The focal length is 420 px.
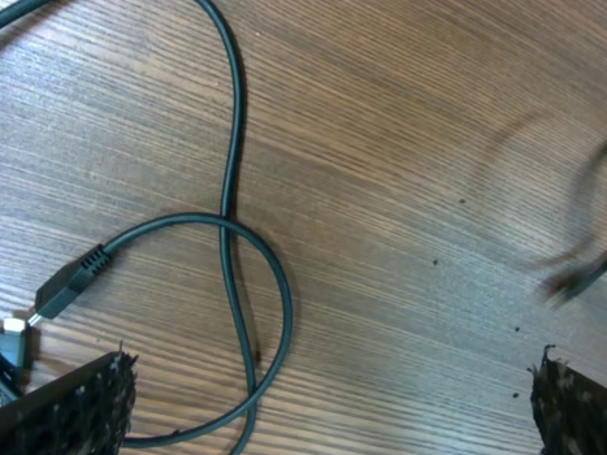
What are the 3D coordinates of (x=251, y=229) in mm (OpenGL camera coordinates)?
(-29, -1, -243)

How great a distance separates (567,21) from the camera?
0.239 meters

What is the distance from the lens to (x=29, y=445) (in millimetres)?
68

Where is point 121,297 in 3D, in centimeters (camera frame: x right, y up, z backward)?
(-10.0, -3.9, -24.2)

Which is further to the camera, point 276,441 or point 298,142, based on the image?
point 276,441

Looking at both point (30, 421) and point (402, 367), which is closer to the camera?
point (30, 421)

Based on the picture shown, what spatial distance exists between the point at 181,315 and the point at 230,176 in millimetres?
86

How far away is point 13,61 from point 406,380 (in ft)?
0.931

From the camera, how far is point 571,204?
10.50 inches

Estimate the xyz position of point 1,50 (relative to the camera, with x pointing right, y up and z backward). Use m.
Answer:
(-0.140, 0.083, -0.208)

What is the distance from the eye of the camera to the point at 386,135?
0.240 m

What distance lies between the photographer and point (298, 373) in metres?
0.268

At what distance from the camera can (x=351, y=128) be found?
9.33 inches

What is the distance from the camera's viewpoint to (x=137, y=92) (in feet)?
0.721

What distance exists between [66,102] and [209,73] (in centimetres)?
7.0

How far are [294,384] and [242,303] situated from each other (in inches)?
2.56

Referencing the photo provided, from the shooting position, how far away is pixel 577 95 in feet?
0.821

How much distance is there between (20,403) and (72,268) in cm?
16.9

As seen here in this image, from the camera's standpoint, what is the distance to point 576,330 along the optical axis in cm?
29.1

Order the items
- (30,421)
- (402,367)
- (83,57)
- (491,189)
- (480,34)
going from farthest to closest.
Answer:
1. (402,367)
2. (491,189)
3. (480,34)
4. (83,57)
5. (30,421)

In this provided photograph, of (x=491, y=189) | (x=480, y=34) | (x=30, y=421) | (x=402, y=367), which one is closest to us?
(x=30, y=421)

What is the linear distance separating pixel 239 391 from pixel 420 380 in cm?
12.1

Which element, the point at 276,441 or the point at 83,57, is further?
the point at 276,441
